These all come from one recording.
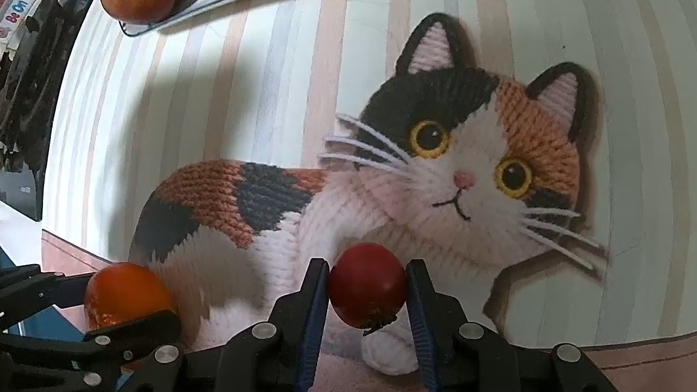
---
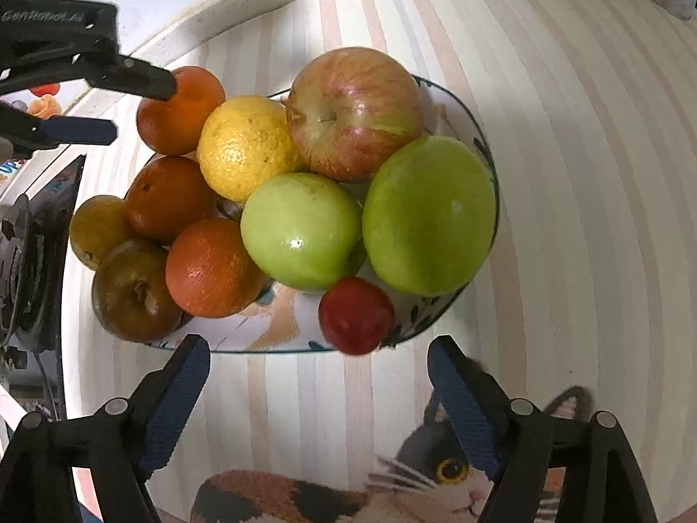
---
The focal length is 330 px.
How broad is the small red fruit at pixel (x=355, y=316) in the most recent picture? Approx. 3 cm.
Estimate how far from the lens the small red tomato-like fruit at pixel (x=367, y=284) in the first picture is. Approx. 10 cm.
